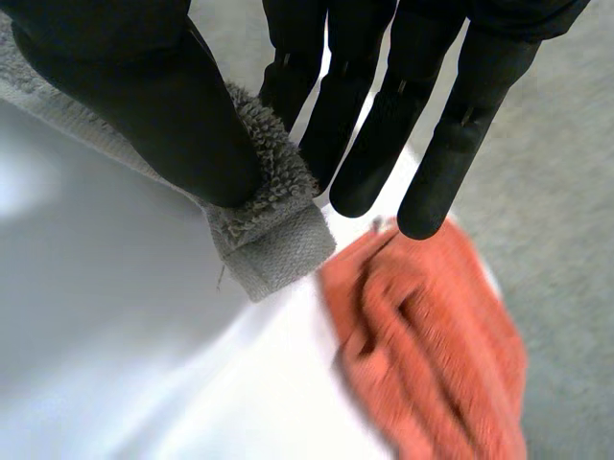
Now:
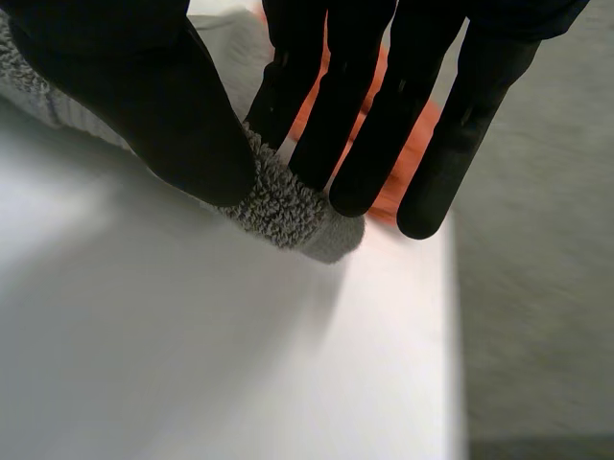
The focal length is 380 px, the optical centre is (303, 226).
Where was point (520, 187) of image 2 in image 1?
[578, 379]
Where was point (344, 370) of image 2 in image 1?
out of view
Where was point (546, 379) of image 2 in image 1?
out of view
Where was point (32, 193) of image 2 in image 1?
out of view
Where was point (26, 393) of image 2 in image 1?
out of view
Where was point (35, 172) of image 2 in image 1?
out of view
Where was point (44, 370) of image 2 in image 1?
out of view
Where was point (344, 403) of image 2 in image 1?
out of view
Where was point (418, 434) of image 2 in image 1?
out of view
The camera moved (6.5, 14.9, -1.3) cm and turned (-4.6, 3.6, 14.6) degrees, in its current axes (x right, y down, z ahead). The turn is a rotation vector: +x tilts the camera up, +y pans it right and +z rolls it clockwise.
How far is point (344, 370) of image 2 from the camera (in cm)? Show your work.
In image 1: out of view, so can't triangulate
Depth ~ 18.3 cm
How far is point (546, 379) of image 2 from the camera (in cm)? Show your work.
In image 1: out of view, so can't triangulate
Depth ~ 87.5 cm
